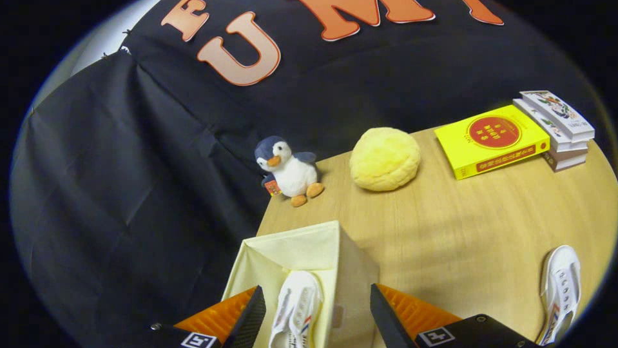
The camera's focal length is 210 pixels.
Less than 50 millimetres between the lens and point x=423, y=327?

No

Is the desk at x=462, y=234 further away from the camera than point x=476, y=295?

Yes

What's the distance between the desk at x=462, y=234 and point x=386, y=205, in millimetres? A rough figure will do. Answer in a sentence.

The straight-line distance between the desk at x=462, y=234 and point x=386, y=205 is 181 millimetres.

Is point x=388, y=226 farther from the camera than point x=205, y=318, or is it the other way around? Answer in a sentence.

Between point x=205, y=318 and point x=388, y=226, the one that lies farther from the camera is point x=388, y=226.

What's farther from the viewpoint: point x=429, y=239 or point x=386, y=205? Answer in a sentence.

Of point x=429, y=239 and point x=386, y=205, the one farther from the camera is point x=386, y=205.

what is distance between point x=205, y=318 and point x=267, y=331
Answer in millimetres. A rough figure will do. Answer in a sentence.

Taking depth into account, point x=205, y=318 and point x=267, y=331 are 320 millimetres apart.

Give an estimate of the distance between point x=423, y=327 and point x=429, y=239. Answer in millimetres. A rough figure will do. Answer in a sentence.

From point x=423, y=327 to point x=429, y=239 it is 299 millimetres.

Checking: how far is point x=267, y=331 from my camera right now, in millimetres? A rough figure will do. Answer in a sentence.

Looking through the camera, point x=267, y=331 is about 285 millimetres away.

